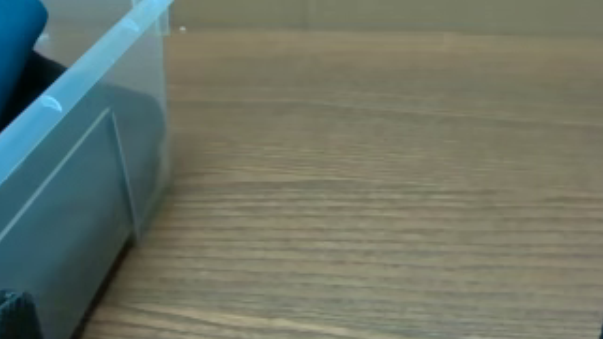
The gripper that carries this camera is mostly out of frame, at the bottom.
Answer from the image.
* **the bin near column 81, row 160 offset from the jaw tips along pointing direction:** 0.169 m
* **side offset from the fingertips to the bin near column 81, row 160:** 0.109 m left
